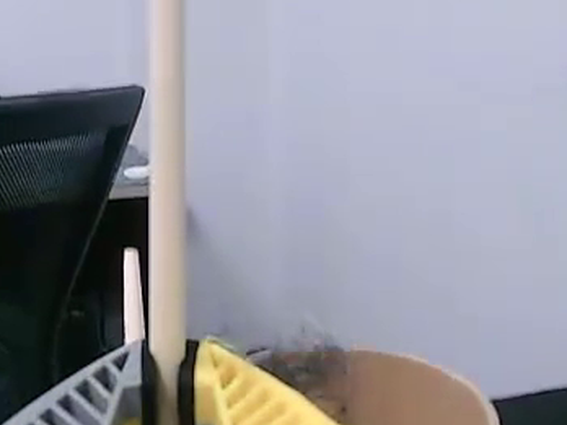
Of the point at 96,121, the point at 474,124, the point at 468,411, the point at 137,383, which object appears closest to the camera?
the point at 137,383

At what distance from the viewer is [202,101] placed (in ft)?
4.907

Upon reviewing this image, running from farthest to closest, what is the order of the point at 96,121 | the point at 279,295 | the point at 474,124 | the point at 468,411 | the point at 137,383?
the point at 279,295, the point at 474,124, the point at 96,121, the point at 468,411, the point at 137,383

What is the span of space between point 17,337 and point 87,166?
14.8 centimetres

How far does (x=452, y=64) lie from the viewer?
101.2cm

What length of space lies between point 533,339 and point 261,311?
0.716 meters

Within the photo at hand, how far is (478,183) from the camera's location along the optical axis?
984 millimetres

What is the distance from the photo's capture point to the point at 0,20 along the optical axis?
56.99 inches

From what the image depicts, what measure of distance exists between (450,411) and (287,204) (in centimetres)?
124.1

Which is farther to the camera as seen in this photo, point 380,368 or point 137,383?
point 380,368

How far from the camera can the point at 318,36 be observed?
1291mm

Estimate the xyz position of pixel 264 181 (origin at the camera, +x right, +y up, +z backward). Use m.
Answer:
(-0.038, 0.063, -1.501)

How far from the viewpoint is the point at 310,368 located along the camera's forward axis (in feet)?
0.685

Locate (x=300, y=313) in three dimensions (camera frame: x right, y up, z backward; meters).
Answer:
(0.032, -0.194, -1.427)

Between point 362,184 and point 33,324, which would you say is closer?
point 33,324

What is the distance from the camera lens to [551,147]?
88.1 centimetres

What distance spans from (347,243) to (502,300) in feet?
1.152

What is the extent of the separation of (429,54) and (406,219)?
237mm

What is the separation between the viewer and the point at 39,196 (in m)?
0.518

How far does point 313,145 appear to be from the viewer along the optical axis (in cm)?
133.0

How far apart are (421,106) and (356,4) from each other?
0.753ft

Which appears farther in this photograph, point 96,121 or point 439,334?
point 439,334

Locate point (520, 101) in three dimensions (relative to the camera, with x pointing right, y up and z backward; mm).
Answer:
(277, 130, -915)
